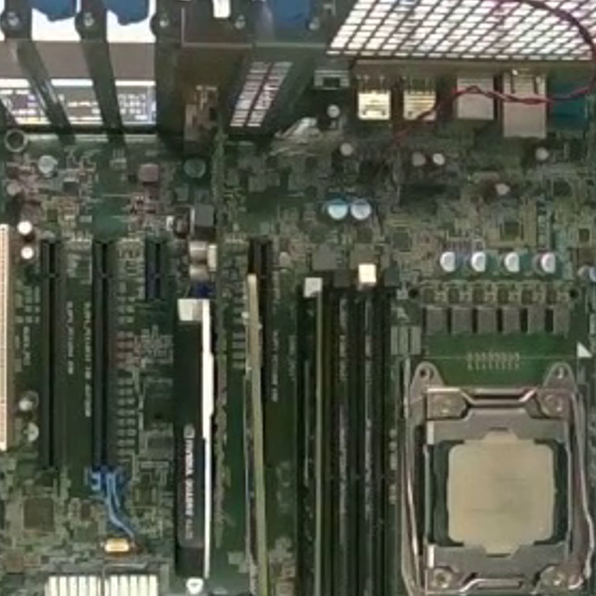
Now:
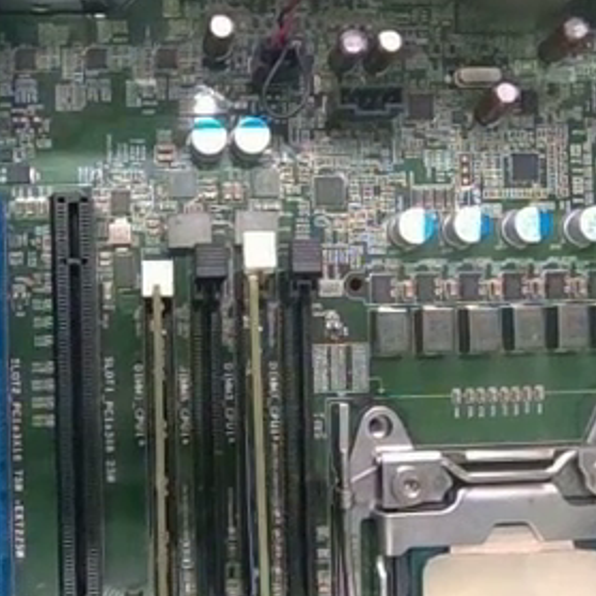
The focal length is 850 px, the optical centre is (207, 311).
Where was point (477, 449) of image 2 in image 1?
[481, 387]
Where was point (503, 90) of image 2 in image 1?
[500, 187]
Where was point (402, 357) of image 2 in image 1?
[440, 335]
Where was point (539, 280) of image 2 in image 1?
[518, 293]
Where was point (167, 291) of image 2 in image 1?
[317, 294]
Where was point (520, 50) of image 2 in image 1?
[511, 161]
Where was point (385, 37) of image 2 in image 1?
[436, 157]
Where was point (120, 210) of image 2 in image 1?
[284, 248]
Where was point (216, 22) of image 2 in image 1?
[344, 147]
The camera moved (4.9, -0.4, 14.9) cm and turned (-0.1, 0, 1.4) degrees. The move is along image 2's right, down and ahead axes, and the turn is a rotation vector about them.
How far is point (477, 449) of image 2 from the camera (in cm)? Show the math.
Match in image 1: (481, 387)
Lens distortion: small
Without the rotation = (481, 387) rotated by (0.1, 0, -1.4) degrees = (483, 379)
Disparity in y = 379 − 449 = -70 px
Pixels from centre = 379 − 311 = 68 px
Depth = (focal length × move down − pixels from centre × move ahead) / disparity = (850 × (-0.4) − 68 × 14.9) / (-70) = (-340 − 1013.2) / (-70) = -1353.2 / (-70) = 19.3 cm
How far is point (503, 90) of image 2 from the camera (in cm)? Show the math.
Match in image 1: (500, 187)
Lens distortion: small
Without the rotation = (500, 187) rotated by (0.1, 0, -1.4) degrees = (497, 178)
Disparity in y = 178 − 90 = 88 px
Pixels from centre = 178 − 311 = -133 px
Depth = (focal length × move down − pixels from centre × move ahead) / disparity = (850 × (-0.4) − (-133) × 14.9) / 88 = (-340 − (-1981.7)) / 88 = 1641.7 / 88 = 18.7 cm
